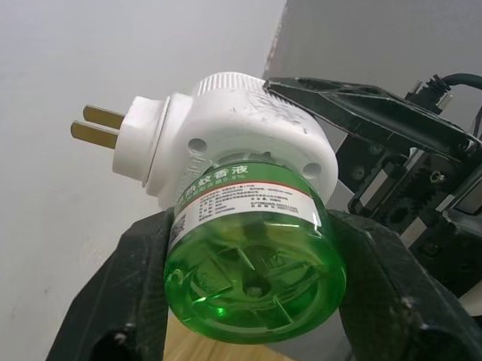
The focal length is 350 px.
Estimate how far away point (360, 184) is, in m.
0.145
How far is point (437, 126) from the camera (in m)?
0.105
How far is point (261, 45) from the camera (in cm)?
56.4
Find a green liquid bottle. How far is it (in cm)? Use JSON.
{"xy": [255, 272], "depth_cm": 7.7}
